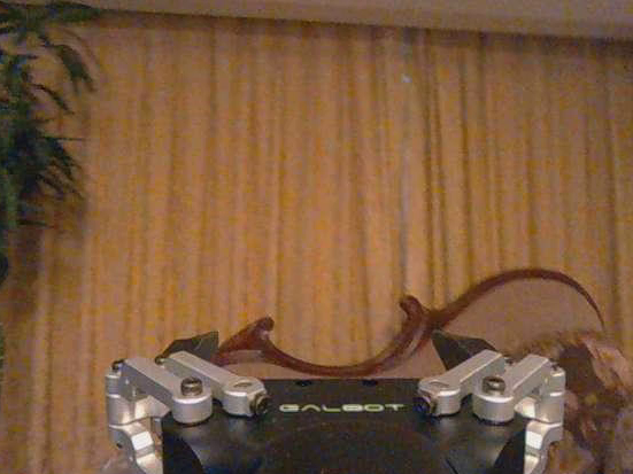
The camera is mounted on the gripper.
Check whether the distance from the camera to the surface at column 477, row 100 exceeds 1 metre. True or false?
True
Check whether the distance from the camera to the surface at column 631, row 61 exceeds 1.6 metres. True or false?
True
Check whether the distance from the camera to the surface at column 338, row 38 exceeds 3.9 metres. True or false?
False
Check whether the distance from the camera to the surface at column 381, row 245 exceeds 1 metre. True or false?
True
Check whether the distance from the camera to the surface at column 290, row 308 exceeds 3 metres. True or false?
False
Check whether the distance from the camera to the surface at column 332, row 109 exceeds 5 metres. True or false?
False
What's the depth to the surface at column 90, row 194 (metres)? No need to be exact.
2.1 metres
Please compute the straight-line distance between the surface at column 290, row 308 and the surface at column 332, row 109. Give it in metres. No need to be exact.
1.0 metres
